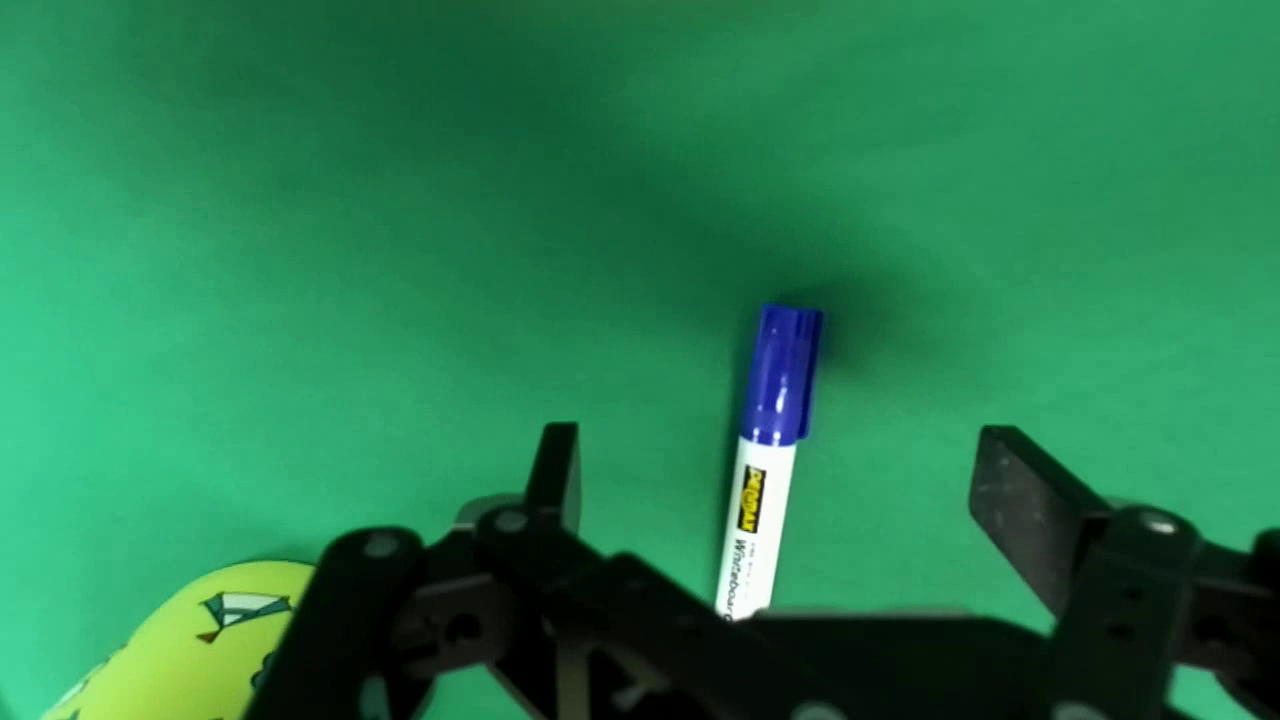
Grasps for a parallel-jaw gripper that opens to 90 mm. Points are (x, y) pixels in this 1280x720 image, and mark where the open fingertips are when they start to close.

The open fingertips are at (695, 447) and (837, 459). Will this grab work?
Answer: Yes

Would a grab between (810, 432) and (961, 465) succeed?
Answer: No

